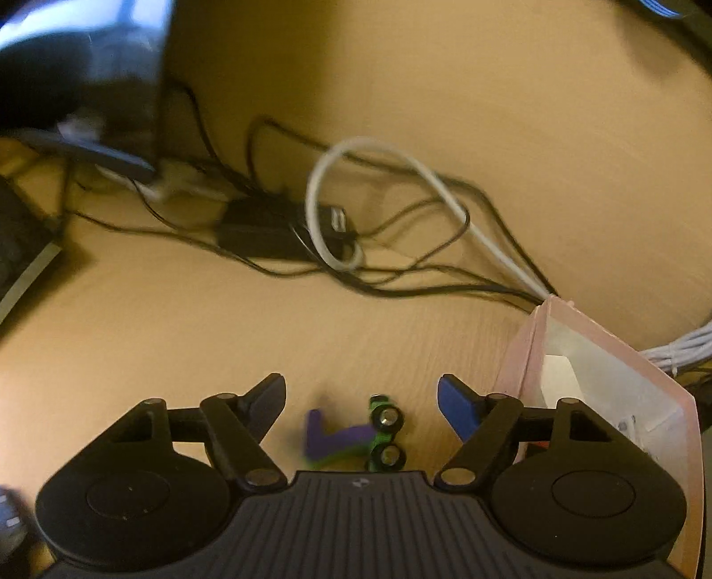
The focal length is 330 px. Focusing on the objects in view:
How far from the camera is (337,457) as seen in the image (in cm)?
16.5

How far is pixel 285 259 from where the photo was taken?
27.4 cm

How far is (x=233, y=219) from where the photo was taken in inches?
10.47

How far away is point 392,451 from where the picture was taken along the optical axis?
0.564ft

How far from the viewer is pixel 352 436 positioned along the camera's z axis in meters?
0.17

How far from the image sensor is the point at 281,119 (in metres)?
0.28

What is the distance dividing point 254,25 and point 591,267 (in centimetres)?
38.0

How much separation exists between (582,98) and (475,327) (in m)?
0.20

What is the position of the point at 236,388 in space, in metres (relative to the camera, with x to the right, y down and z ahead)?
(-0.084, 0.061, 0.186)

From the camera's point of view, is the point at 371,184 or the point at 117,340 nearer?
the point at 117,340

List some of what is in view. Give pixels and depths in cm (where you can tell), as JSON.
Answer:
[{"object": "black adapter", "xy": [263, 232], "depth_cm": 26.6}, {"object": "translucent pink box", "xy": [601, 379]}]

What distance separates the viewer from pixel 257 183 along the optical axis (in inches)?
12.59

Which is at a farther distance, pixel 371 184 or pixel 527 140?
pixel 371 184

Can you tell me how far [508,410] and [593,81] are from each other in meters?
0.23

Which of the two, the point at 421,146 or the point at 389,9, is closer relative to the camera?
the point at 389,9

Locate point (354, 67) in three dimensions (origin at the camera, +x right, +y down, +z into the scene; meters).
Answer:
(-0.018, -0.176, 0.231)

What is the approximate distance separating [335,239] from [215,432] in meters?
0.24

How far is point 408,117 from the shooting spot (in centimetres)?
24.6
